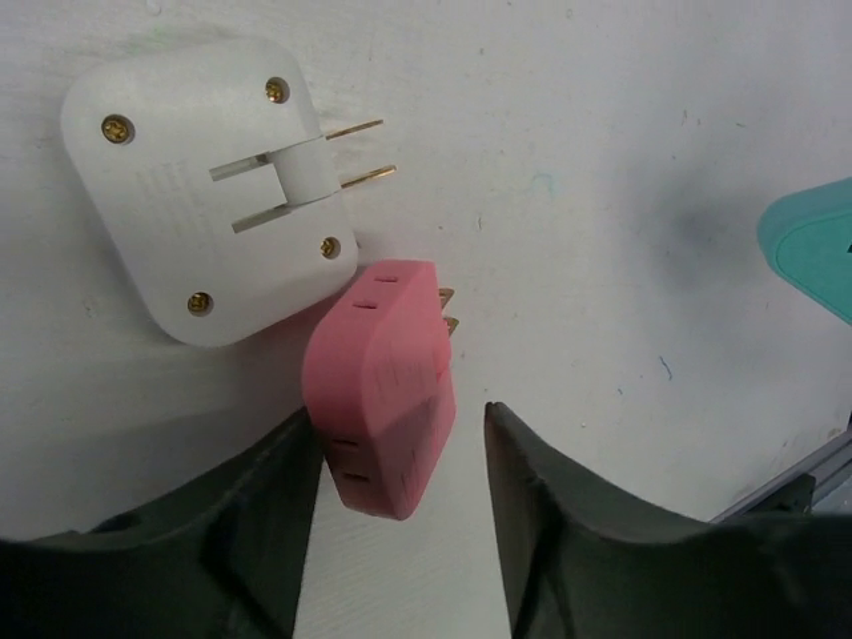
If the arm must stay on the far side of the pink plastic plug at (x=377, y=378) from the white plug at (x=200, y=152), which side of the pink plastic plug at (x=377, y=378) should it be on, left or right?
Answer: Right
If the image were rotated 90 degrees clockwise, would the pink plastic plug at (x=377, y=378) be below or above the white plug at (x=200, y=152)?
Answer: Below
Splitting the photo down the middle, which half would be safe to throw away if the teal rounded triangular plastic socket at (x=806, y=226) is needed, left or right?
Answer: Left
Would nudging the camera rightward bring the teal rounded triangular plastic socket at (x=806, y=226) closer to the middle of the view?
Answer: Yes
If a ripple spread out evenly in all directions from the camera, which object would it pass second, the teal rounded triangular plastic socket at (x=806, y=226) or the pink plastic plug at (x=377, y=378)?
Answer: The teal rounded triangular plastic socket
